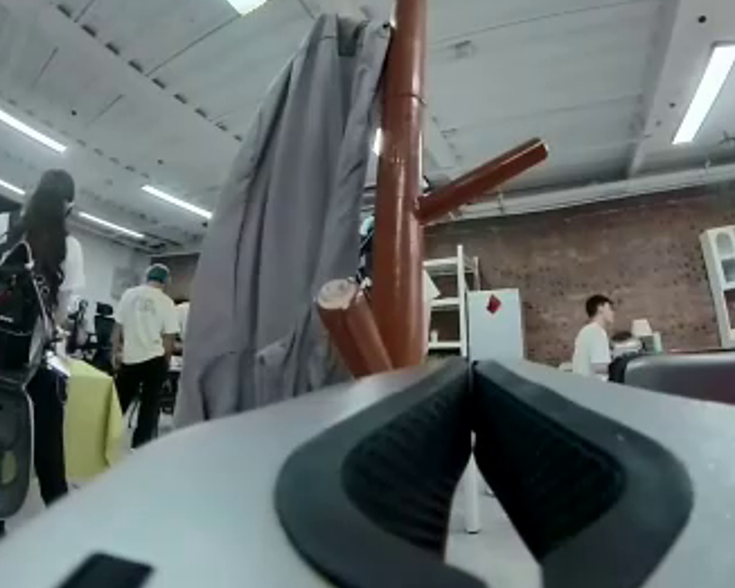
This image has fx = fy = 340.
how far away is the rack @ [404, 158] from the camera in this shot ~8.7 in.
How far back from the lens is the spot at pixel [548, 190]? ~138.0 in.
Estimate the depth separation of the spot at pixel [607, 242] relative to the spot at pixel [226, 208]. ~112.3 in.
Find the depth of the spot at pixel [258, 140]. ~10.3 in.
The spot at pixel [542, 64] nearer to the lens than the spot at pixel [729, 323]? Yep.
